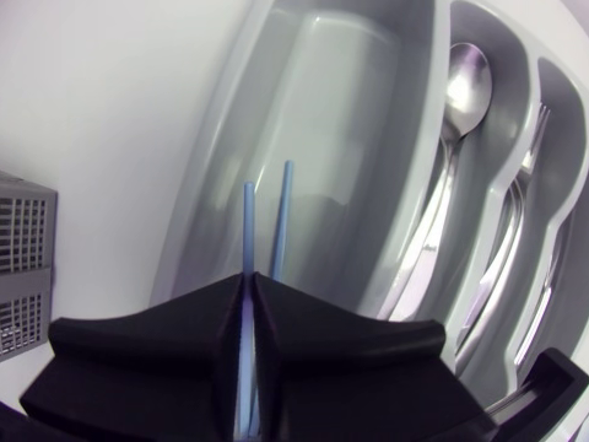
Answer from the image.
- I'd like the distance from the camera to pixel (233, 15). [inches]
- Estimated at 6.1 in.
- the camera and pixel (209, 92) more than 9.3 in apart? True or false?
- false
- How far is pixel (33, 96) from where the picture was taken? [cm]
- 16.1 cm from the camera.
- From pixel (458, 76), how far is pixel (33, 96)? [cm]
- That's roughly 35.1 cm.
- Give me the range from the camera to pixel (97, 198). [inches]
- It's about 6.3 in away.
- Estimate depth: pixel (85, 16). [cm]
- 15.8 cm or so.
